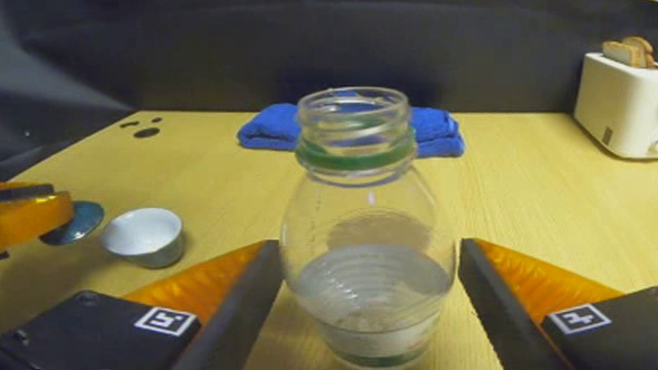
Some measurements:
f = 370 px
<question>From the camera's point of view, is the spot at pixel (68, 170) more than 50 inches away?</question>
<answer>No.</answer>
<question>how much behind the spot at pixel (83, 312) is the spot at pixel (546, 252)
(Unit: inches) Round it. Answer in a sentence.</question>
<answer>That's about 9 inches.</answer>
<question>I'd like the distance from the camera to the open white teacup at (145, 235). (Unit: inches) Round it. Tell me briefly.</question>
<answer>Looks like 14 inches.</answer>
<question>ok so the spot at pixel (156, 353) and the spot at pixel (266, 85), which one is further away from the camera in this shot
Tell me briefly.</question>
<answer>the spot at pixel (266, 85)</answer>
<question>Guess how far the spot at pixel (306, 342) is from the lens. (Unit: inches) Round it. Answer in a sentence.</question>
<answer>The spot at pixel (306, 342) sits about 10 inches away.</answer>
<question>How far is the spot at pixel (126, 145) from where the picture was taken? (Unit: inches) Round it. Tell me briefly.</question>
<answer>Roughly 25 inches from the viewpoint.</answer>
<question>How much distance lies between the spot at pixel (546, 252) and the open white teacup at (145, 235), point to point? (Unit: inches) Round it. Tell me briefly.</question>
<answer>About 16 inches.</answer>
